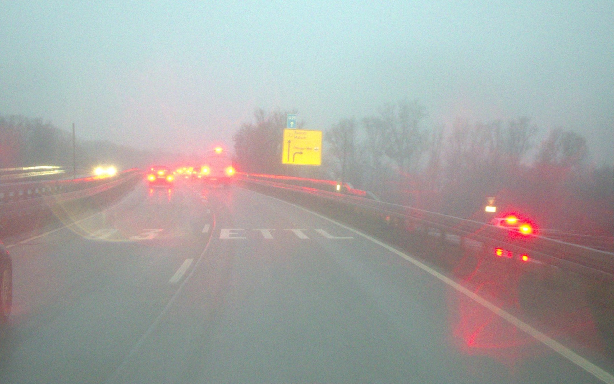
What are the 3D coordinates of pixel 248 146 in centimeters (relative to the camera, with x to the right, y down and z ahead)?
(-358, -261, 6937)

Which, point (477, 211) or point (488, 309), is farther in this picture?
point (477, 211)

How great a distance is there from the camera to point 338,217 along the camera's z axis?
69526 mm

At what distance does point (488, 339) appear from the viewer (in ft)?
32.6

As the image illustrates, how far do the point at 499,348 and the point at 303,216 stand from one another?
59921mm

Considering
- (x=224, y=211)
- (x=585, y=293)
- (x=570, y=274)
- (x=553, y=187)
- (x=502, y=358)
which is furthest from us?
(x=553, y=187)

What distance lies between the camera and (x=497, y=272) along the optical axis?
16.2m

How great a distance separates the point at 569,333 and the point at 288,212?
194 ft

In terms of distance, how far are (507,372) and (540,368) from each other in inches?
11.8

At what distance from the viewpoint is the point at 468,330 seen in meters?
10.6

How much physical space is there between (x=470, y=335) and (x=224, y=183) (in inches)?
2339

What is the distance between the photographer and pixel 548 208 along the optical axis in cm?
7435

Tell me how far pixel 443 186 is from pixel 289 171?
40.1 feet

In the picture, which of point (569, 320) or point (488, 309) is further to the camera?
point (488, 309)

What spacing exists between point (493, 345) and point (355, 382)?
2.39m

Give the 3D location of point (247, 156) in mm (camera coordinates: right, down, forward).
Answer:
(-3607, -1949, 69354)

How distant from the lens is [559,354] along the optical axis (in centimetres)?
942

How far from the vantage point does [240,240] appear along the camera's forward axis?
227ft

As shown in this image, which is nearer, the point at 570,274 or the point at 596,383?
the point at 596,383

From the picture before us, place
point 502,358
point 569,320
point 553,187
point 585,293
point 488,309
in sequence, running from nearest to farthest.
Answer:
point 502,358 → point 569,320 → point 488,309 → point 585,293 → point 553,187

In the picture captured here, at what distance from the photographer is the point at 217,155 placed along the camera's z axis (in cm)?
6917

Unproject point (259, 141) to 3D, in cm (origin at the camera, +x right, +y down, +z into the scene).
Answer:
(-287, -294, 6935)

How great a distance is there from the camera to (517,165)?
7485 centimetres
